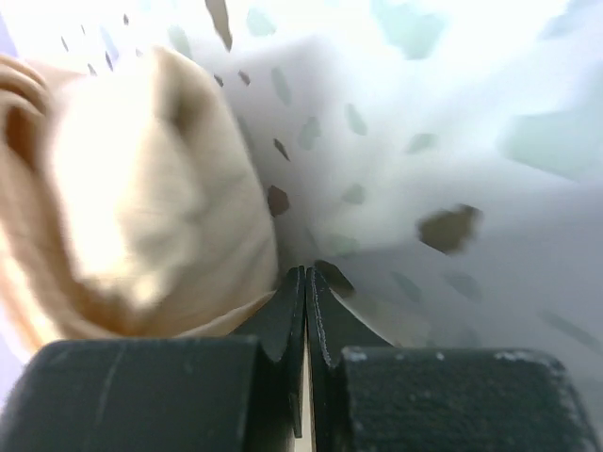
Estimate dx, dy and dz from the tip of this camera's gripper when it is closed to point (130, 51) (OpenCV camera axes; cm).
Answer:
(-9.5, -11.6, 4.9)

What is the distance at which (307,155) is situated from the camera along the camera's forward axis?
11.8cm

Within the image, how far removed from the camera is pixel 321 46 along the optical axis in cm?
9.2

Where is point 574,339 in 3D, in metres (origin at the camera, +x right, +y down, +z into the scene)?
(0.055, 0.022, 0.076)

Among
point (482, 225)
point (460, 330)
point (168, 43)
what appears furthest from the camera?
point (168, 43)

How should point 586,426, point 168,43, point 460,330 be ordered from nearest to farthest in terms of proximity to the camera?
point 586,426, point 460,330, point 168,43

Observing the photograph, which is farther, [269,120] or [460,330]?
[269,120]

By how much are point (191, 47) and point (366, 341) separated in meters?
0.128

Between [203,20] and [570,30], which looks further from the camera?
[203,20]

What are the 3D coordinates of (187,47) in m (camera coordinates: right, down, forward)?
(-0.048, -0.073, 0.146)

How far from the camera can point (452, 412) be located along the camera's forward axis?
30 millimetres

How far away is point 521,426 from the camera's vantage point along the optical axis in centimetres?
2.9

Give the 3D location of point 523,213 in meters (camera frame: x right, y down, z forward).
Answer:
(0.042, -0.004, 0.072)

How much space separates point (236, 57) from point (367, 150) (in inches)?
2.36

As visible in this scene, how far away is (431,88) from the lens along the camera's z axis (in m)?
0.075

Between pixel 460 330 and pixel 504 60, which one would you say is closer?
pixel 504 60

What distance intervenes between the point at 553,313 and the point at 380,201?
48mm

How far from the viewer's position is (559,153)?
6.2 cm

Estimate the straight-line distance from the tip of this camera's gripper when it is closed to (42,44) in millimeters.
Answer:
443

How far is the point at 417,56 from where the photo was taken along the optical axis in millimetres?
73

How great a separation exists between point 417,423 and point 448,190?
0.207 ft

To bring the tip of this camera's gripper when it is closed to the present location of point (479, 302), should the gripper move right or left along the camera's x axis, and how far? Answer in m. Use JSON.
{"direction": "right", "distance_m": 0.043}

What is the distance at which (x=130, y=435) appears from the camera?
2.9 cm

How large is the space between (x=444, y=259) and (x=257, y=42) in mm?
83

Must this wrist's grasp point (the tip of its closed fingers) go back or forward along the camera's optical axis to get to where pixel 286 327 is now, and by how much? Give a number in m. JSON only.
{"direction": "back", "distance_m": 0.063}

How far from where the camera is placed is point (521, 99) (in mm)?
62

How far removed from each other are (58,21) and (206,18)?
248mm
